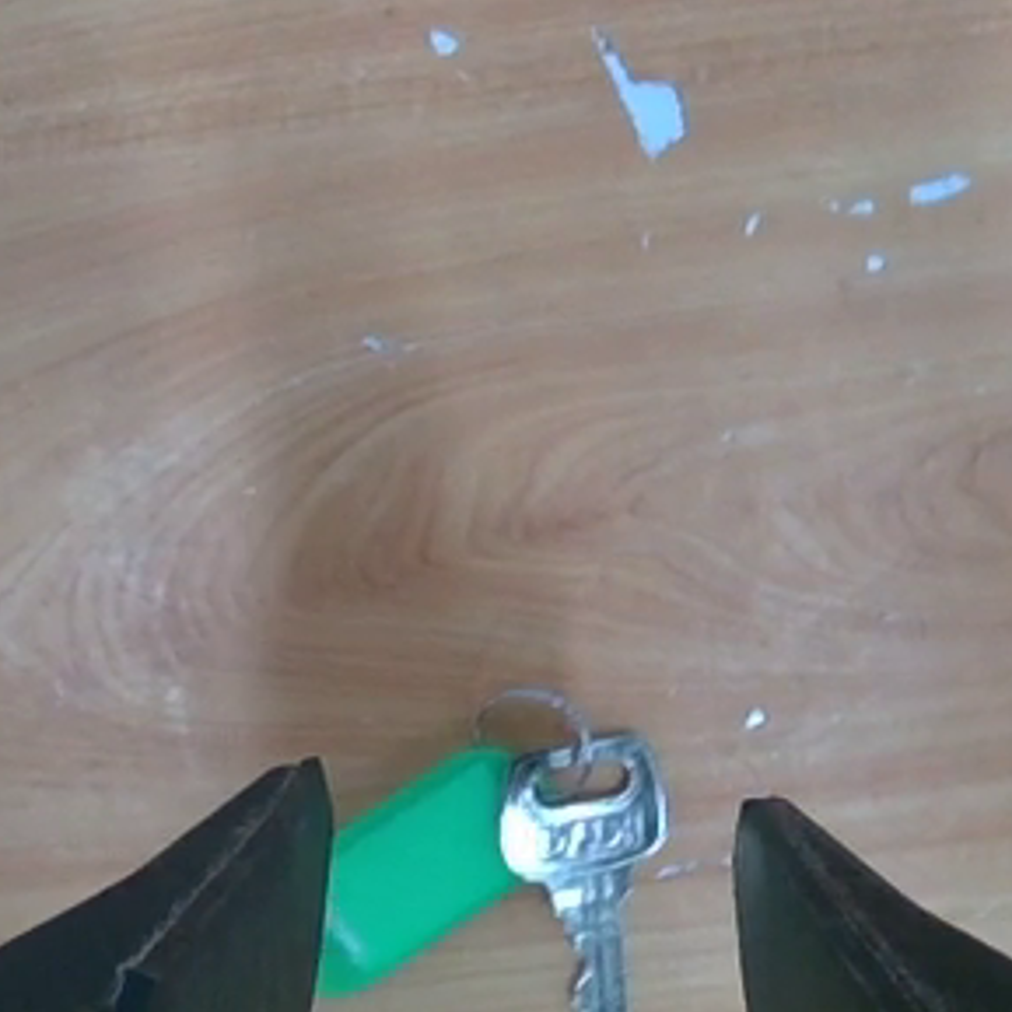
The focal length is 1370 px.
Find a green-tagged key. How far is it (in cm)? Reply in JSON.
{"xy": [418, 866], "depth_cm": 19.5}
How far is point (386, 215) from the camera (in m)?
0.183
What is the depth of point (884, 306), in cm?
19.2
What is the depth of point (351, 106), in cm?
18.0
